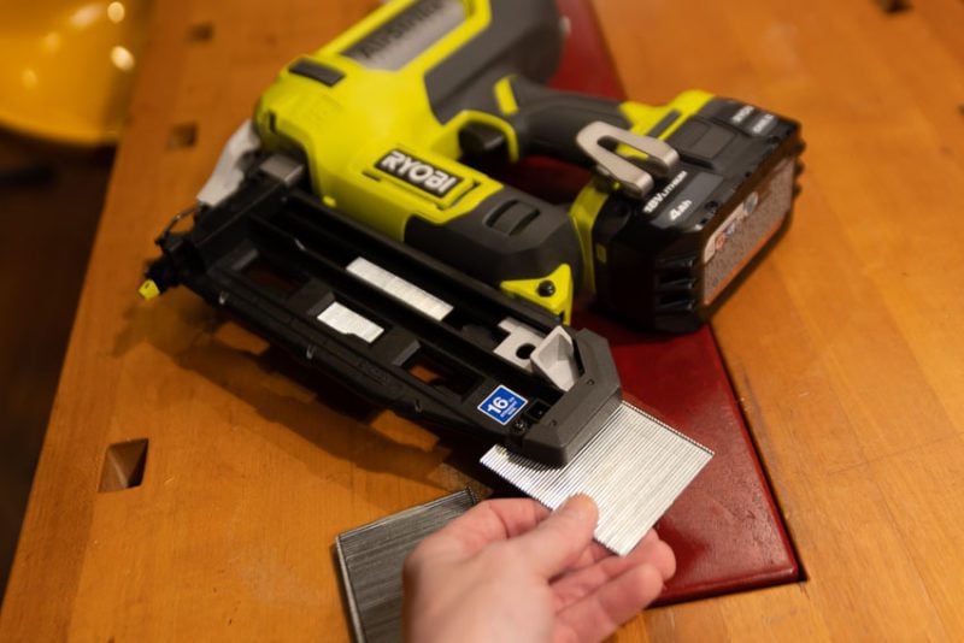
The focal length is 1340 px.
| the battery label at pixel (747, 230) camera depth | 61.8 centimetres |
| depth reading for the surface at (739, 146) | 60.5 centimetres |
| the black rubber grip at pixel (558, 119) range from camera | 65.7 centimetres |
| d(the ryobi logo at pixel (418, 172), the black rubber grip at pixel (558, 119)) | 7.9 centimetres |
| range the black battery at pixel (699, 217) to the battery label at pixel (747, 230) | 5.1 centimetres |
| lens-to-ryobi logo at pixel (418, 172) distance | 62.9 centimetres |
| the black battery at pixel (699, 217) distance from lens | 57.6 centimetres |
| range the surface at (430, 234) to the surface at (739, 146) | 14.5 centimetres |
